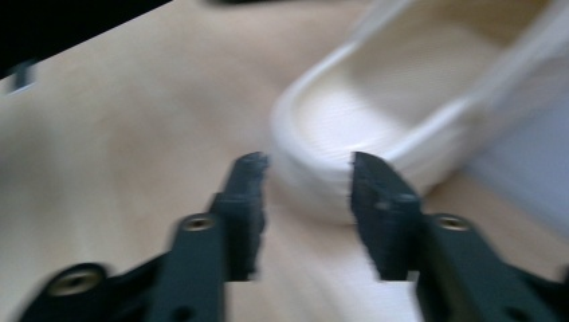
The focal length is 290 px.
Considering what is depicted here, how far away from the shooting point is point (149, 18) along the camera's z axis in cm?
35.0

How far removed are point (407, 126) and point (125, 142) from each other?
0.733 feet

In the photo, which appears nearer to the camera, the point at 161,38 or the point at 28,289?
the point at 28,289

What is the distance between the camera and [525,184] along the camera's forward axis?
0.17 meters

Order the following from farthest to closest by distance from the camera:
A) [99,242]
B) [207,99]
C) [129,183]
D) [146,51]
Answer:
[146,51] → [207,99] → [129,183] → [99,242]

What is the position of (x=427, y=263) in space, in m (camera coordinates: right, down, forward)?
(0.033, 0.024, 0.068)

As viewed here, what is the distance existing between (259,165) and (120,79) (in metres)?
0.26

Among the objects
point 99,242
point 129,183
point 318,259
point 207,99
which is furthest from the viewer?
point 207,99

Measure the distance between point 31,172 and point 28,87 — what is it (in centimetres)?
12.1

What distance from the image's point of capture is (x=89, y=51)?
1.069 ft

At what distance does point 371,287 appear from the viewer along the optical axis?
159mm

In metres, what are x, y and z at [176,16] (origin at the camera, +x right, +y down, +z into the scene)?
(-0.127, -0.170, 0.343)

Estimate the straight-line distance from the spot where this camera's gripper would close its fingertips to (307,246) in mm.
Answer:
79

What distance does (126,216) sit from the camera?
0.668ft

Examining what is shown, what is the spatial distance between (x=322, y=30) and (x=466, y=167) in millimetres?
190

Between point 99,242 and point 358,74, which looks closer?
point 99,242

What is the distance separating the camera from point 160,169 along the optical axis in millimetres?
223

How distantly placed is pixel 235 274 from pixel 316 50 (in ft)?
0.81

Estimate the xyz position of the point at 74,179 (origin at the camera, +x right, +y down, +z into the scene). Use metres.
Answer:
(-0.165, 0.015, 0.228)

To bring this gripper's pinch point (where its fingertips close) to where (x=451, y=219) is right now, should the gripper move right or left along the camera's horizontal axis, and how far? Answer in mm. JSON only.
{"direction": "right", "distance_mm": 33}

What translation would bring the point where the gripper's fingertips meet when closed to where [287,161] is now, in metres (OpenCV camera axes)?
(-0.006, -0.006, 0.098)

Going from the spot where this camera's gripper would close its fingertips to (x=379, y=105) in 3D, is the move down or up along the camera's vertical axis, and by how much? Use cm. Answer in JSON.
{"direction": "up", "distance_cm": 4.8}

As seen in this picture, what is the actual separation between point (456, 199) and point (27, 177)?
12.66 inches

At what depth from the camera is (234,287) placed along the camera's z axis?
168 millimetres

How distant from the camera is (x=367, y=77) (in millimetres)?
227

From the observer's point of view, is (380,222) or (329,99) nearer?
(380,222)

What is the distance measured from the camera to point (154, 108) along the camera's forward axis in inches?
10.29
